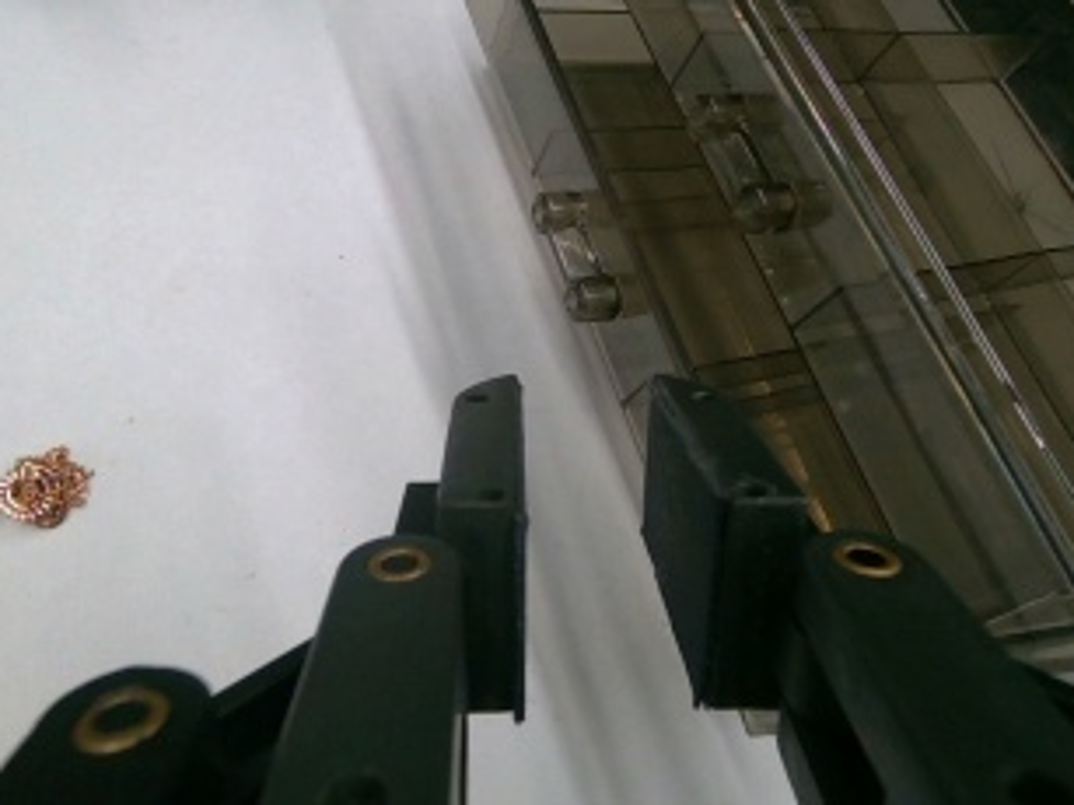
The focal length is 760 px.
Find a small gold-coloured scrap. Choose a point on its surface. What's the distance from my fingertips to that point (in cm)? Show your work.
Where the fingertips would meet: at (580, 428), depth ≈ 11.2 cm
Small gold-coloured scrap: at (43, 484), depth ≈ 17.7 cm
Forward = object depth - fingertip depth = 17.7 - 11.2 = 6.5 cm
Right of the fingertips ≈ -12.0 cm
Down from the fingertips ≈ 1.7 cm
Straight-line distance = √(forward² + right² + down²) = √(6.5² + (-12.0)² + 1.7²) = 13.8 cm
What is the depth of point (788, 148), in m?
0.161
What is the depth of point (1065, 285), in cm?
20.0
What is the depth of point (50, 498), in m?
0.176
